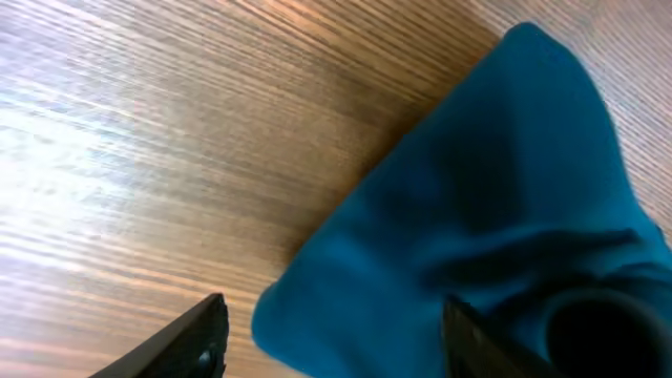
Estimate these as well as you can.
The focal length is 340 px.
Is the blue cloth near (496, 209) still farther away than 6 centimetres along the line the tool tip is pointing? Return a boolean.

true

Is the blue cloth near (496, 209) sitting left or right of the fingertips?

right

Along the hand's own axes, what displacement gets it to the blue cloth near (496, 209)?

9.0 centimetres right, 2.1 centimetres down and 9.5 centimetres forward

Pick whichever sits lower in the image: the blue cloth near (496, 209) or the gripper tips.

the gripper tips

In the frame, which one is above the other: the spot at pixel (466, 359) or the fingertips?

the fingertips

